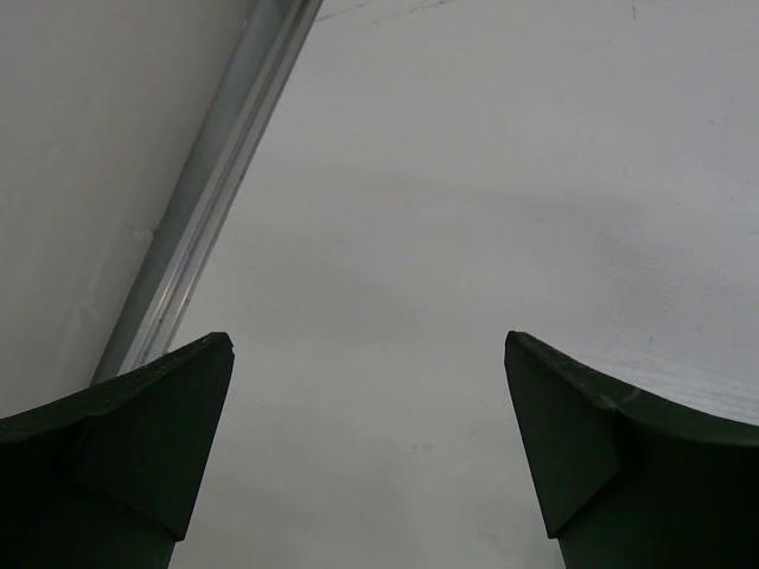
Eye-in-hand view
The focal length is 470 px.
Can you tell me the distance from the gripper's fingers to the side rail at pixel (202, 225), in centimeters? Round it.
About 32 cm straight-line.
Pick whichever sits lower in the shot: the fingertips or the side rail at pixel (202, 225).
In the shot, the fingertips appear lower than the side rail at pixel (202, 225).
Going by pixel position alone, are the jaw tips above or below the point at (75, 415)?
In the image, the jaw tips are above the point at (75, 415).
